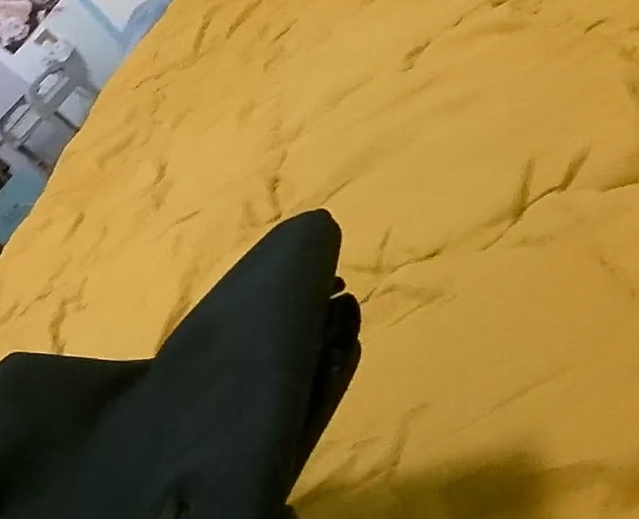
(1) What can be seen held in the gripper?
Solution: Nothing that can be seen
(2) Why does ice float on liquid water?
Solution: Ice floats because it is less dense than liquid water.
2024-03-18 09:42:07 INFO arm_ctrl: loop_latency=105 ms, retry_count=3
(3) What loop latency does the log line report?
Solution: 105 ms
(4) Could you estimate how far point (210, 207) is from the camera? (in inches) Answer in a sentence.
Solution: The camera is 26.6 in from point (210, 207).
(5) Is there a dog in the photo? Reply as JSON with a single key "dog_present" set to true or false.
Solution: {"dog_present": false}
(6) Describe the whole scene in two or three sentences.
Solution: A wide, wrinkled mustard-yellow cloth, which looks like a bedspread, fills most of the view. A black gripper reaches in from the lower left, and a blurry, cluttered part of a room shows in the upper left corner.
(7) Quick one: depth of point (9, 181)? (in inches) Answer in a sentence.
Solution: I'd estimate 79.4 in.
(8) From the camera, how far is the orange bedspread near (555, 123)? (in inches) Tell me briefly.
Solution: Roughly 15.3 in from the viewpoint.
